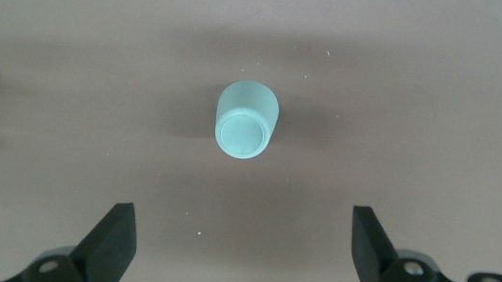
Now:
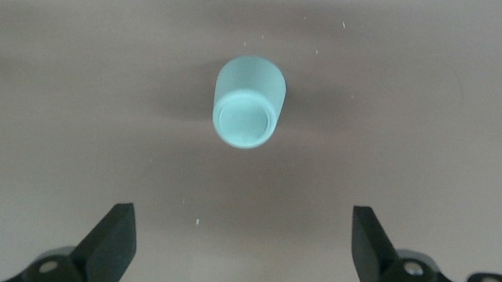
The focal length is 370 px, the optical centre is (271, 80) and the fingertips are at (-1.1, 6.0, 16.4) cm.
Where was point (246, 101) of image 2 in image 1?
[244, 117]
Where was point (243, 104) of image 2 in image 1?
[241, 120]
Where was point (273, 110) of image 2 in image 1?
[268, 125]
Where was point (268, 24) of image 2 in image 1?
[263, 52]
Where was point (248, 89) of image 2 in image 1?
[245, 107]
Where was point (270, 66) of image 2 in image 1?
[264, 88]
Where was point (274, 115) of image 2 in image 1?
[268, 130]
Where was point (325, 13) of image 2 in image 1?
[312, 43]
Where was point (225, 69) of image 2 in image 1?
[226, 91]
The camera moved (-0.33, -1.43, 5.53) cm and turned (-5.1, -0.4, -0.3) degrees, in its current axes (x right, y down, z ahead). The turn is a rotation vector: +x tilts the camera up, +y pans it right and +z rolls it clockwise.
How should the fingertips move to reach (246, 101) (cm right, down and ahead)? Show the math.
Same point in image 1: (244, 117)
Lens distortion: small
Without the rotation = (244, 117) rotated by (5.1, 0.4, 0.3) degrees = (247, 84)
Shift in y = 84 − 101 = -17 px
Pixels from centre = 84 − 80 = 4 px
Depth = (focal length × move down − pixels from centre × move ahead) ÷ shift = (370 × (-1.43) − 4 × 5.53) ÷ (-17) = (-529.1 − 22.12) ÷ (-17) = -551.22 ÷ (-17) = 32.4 cm
Right of the camera = (x − centre x) × depth ÷ focal length = (246 − 271) × 32.4 ÷ 370 = -2.2 cm
Down from the camera = (y − centre y) × depth ÷ focal length = (101 − 80) × 32.4 ÷ 370 = 1.8 cm
From the fingertips = (right, down, depth) − fingertips = (-2.2, 1.8, 32.4) − (-1.1, 6.0, 16.4) = (-1.1, -4.2, 16.0) cm
Between the fingers? no
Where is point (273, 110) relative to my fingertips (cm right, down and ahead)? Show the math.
Same point in image 1: (268, 125)
Lens distortion: small
Without the rotation = (268, 125) rotated by (5.1, 0.4, 0.3) degrees = (270, 92)
Shift in y = 92 − 110 = -18 px
Pixels from centre = 92 − 80 = 12 px
Depth = (focal length × move down − pixels from centre × move ahead) ÷ shift = (370 × (-1.43) − 12 × 5.53) ÷ (-18) = (-529.1 − 66.36) ÷ (-18) = -595.46 ÷ (-18) = 33.1 cm
Right of the camera = (x − centre x) × depth ÷ focal length = (273 − 271) × 33.1 ÷ 370 = 0.2 cm
Down from the camera = (y − centre y) × depth ÷ focal length = (110 − 80) × 33.1 ÷ 370 = 2.7 cm
From the fingertips = (right, down, depth) − fingertips = (0.2, 2.7, 33.1) − (-1.1, 6.0, 16.4) = (1.3, -3.3, 16.7) cm
Between the fingers? no
